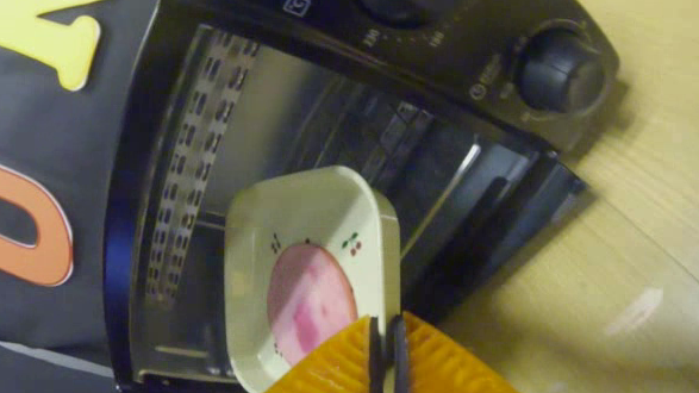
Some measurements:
Prompt: Find the cream plate. Give the pixel, then the depth in cm.
Response: (311, 211), 18cm

